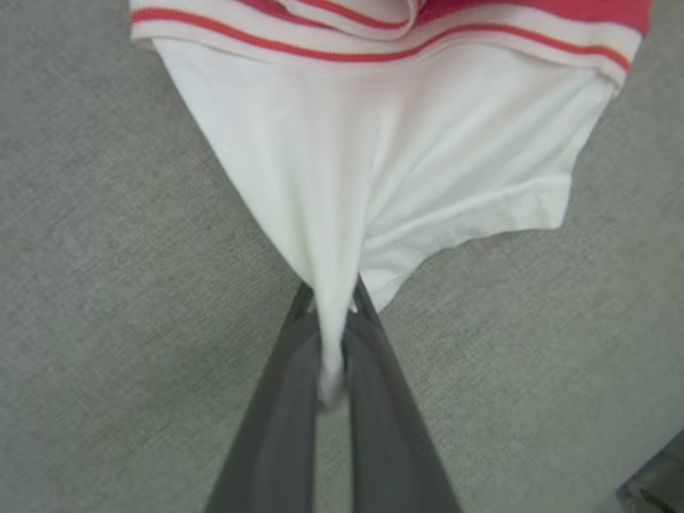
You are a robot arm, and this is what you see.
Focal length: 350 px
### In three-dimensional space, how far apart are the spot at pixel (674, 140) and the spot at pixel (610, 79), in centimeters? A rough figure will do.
Somewhere around 5 cm.

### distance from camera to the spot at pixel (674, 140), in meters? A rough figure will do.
I'd say 0.15 m.

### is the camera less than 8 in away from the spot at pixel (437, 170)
yep

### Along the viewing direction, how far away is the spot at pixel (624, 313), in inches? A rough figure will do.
6 in.

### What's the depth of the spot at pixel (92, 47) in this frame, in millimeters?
It's 115 mm away.

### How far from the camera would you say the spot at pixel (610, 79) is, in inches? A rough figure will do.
It's about 5 in away.

